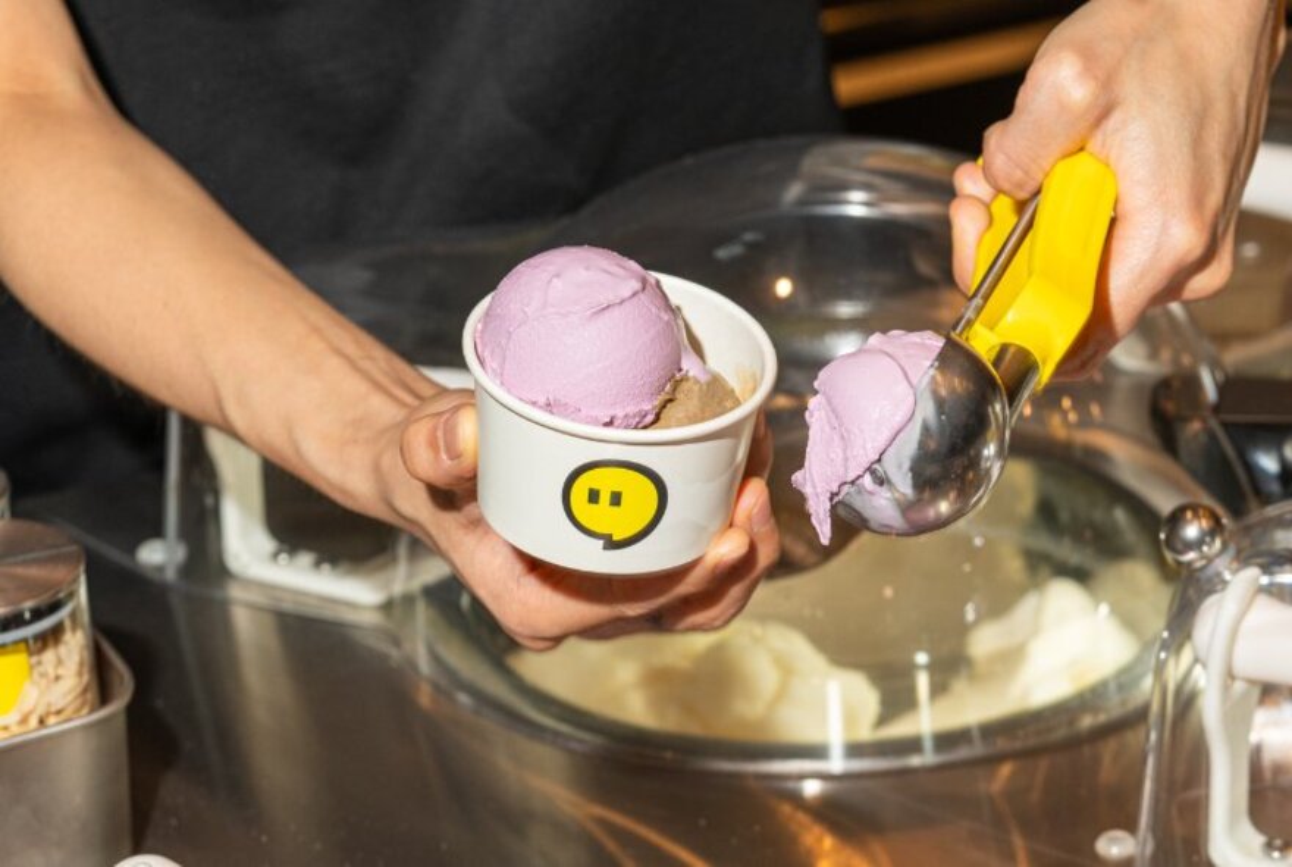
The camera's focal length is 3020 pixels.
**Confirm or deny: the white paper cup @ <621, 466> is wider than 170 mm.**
No.

